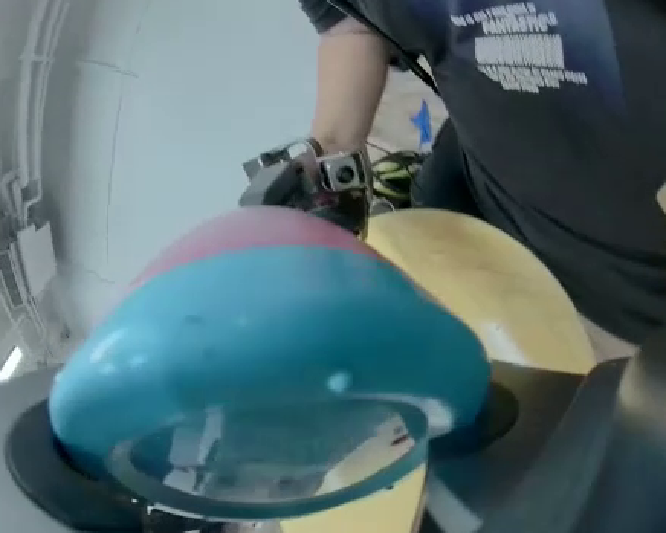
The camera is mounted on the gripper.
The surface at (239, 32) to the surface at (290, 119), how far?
0.97 meters.
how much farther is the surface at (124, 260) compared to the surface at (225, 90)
0.73 meters.
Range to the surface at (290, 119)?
1.97 meters.
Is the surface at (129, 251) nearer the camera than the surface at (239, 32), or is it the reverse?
The surface at (239, 32).
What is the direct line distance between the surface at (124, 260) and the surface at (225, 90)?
2.58 meters.
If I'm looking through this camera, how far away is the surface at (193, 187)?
2.08 meters.
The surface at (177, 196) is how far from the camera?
2.09 meters.
